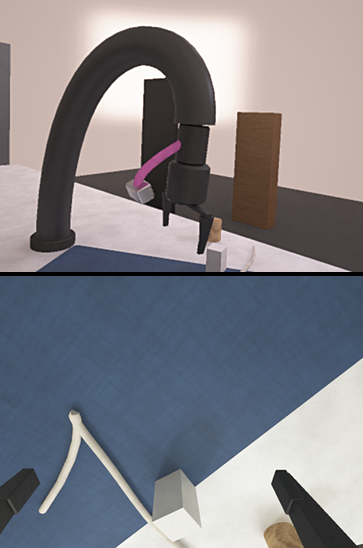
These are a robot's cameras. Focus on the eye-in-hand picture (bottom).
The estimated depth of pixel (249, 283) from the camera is thirteen centimetres.
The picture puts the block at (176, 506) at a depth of sixteen centimetres.
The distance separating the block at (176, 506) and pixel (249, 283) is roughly seventeen centimetres.
